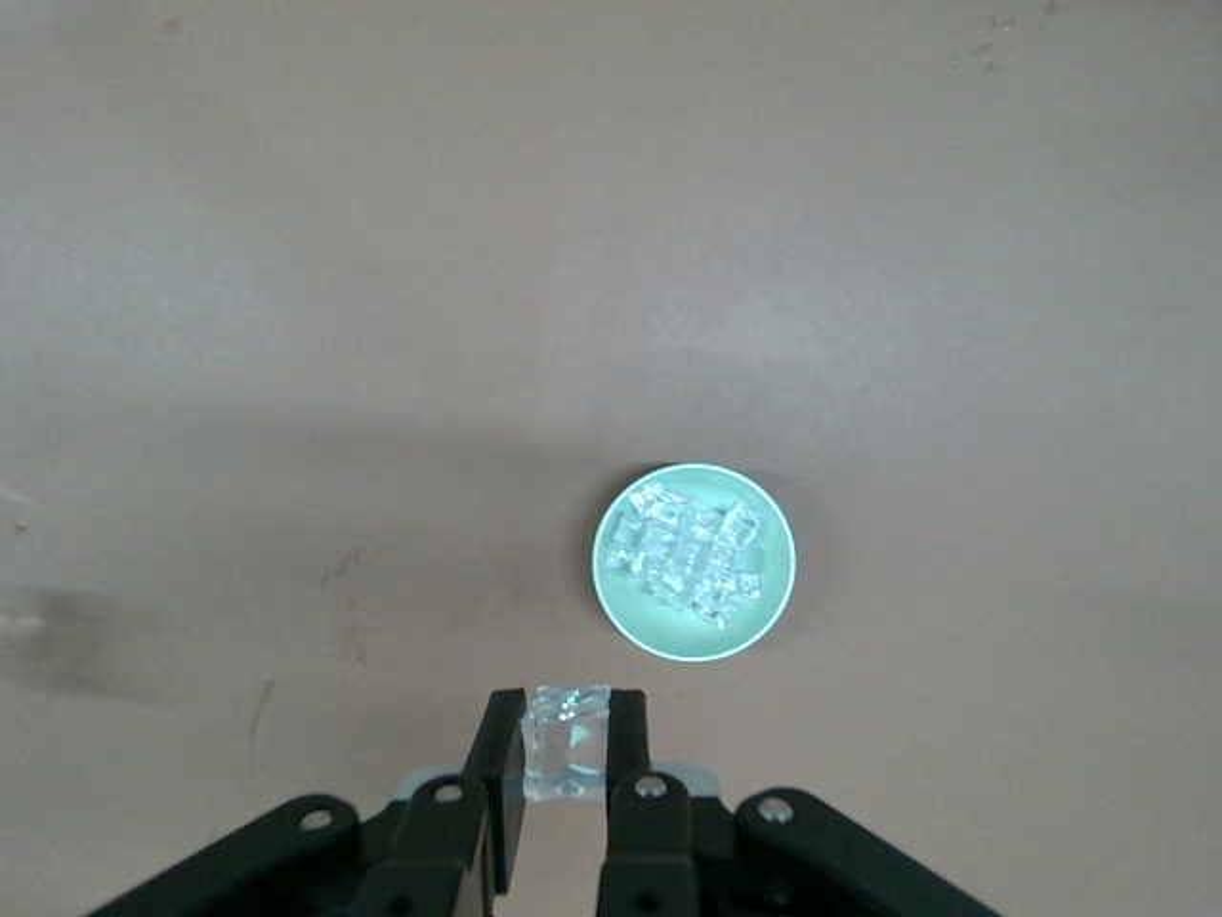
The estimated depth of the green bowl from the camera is 20.4 inches.
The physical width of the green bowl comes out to 5.3 inches.
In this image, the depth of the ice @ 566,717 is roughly 5.9 inches.
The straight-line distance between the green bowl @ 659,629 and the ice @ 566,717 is 14.9 inches.
